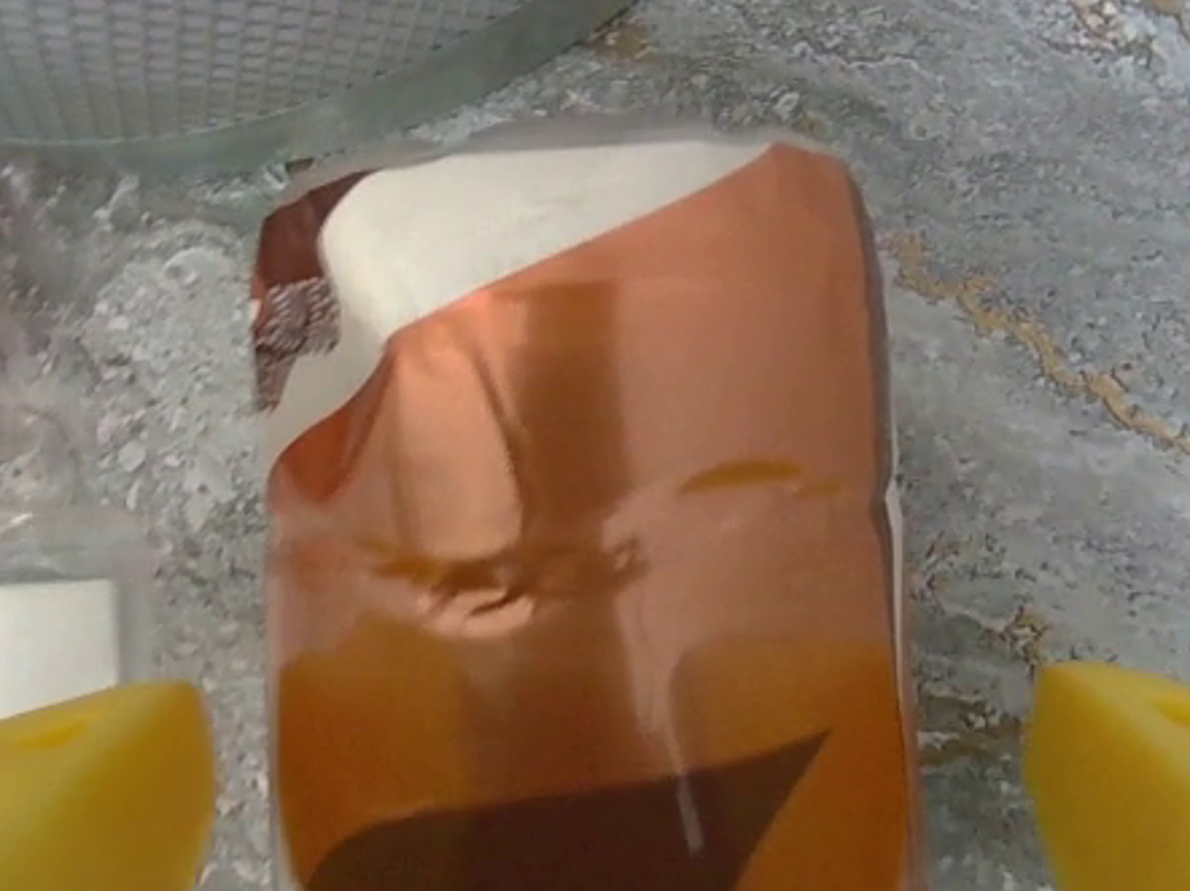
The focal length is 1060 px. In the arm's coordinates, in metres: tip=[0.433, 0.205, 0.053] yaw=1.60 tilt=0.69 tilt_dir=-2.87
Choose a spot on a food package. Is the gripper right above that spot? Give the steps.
Food package: at (588, 620)
Going straight down, the gripper lands at: (618, 722)
Gap right in the picture ≈ 0.004 m
Gap up in the picture ≈ 0.010 m
Picture right, in the arm's axes = (cos(yaw), sin(yaw)) = (cos(1.60), sin(1.60)) = (-0.029, 1.000)
Picture up, in the arm's axes = (-sin(yaw), cos(yaw)) = (-1.000, -0.029)
Move = gap right · picture right + gap up · picture up = 0.004 · (-0.029, 1.000) + 0.010 · (-1.000, -0.029) = (-0.010, 0.004) m
Goal = tip + move = (0.433, 0.205) + (-0.010, 0.004) = (0.423, 0.209) m
Length of the move = √((-0.010)² + 0.004²) = 0.011 m
Lined up (within 0.02 m)? 0.011 < 0.02, so yes
